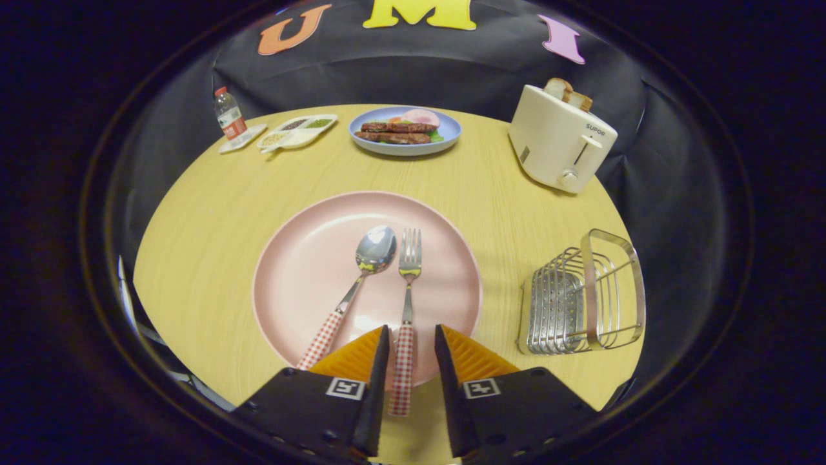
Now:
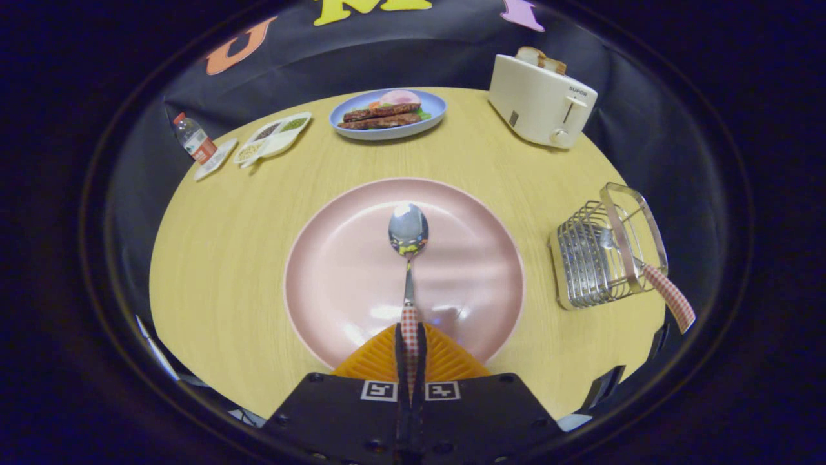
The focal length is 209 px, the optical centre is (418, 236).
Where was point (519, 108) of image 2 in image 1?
[532, 144]
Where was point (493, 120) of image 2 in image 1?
[506, 153]
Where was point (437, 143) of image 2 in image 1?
[441, 167]
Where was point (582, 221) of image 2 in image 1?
[557, 268]
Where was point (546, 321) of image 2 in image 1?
hidden
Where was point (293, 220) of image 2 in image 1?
[286, 213]
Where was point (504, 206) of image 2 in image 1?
[486, 240]
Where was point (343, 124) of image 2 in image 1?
[359, 133]
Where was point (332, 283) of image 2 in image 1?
[298, 277]
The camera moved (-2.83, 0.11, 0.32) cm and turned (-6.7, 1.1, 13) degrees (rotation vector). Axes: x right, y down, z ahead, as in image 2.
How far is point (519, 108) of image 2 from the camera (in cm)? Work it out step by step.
Match in image 1: (532, 144)
Lens distortion: too large to triangulate
Depth by eye ≈ 23.1 cm
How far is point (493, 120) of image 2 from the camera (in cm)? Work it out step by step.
Match in image 1: (506, 153)
Lens distortion: too large to triangulate
Depth by eye ≈ 30.9 cm
